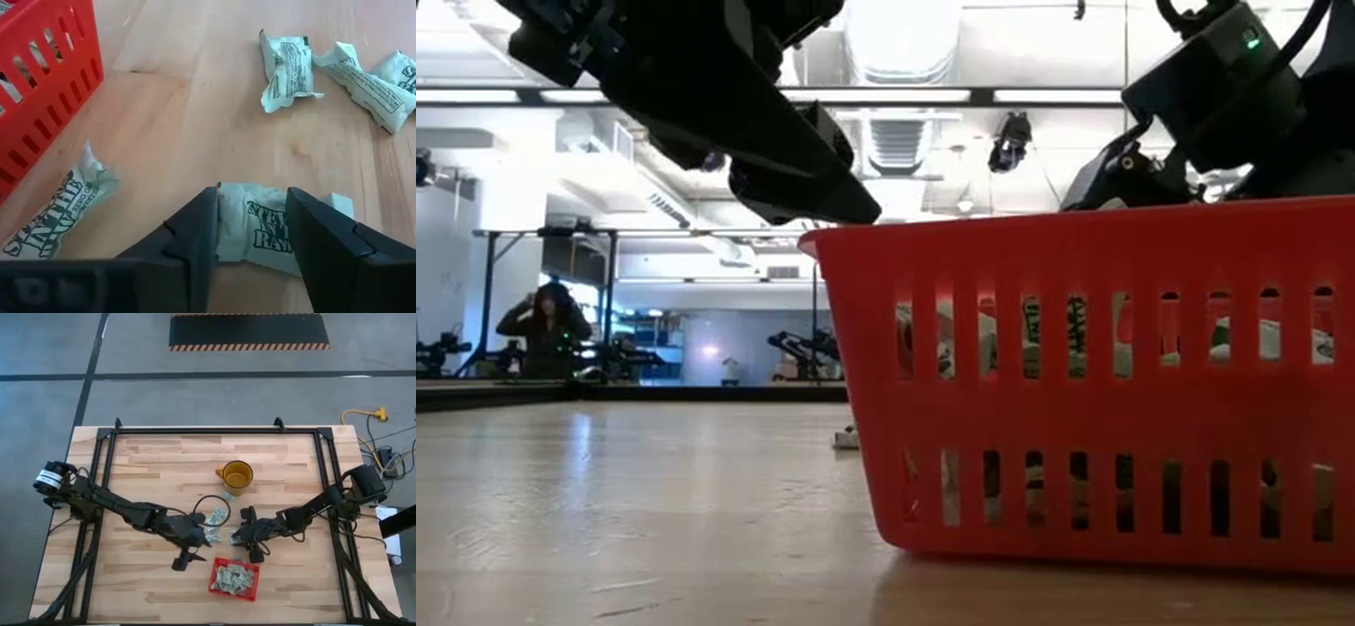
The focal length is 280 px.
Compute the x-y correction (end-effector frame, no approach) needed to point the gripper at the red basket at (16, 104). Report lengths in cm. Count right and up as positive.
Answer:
[-8.0, 3.9]
